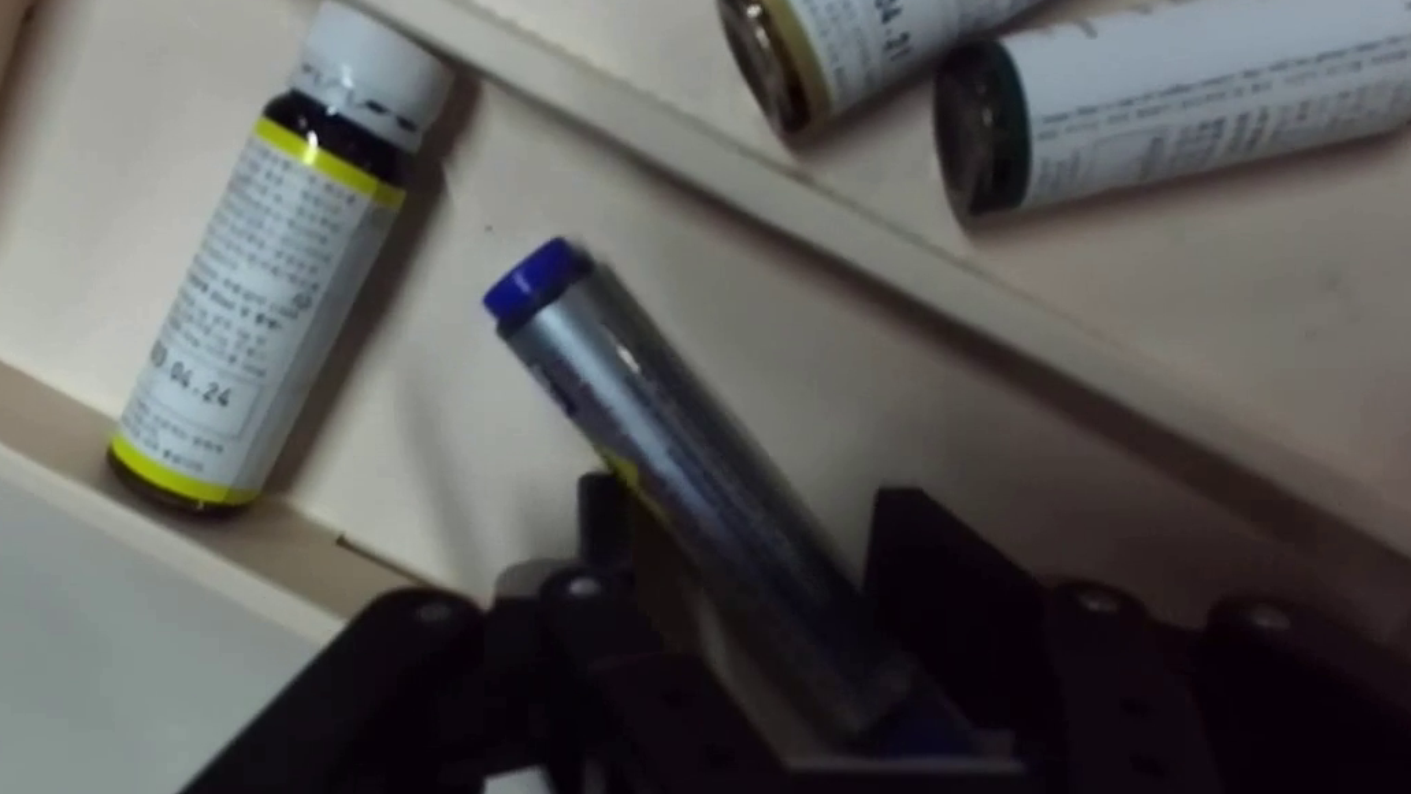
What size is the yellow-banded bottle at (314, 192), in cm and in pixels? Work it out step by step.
Physical size ~ 7.4 cm
Endpoints: (171, 494), (393, 29)
Size in the image = sqrt((393 - 171)**2 + (494 - 29)**2) = 515 px
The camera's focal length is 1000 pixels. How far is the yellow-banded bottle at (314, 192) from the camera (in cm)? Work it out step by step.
Distance = focal length * physical size / size in the image = 1000 * 7.4 / 515 = 14.4 cm
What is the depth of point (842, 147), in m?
0.154
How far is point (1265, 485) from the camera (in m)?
0.159
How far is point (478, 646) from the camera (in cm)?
11.8
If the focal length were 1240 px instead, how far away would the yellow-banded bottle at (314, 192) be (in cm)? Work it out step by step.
Distance = focal length * physical size / size in the image = 1240 * 7.4 / 515 = 17.8 cm
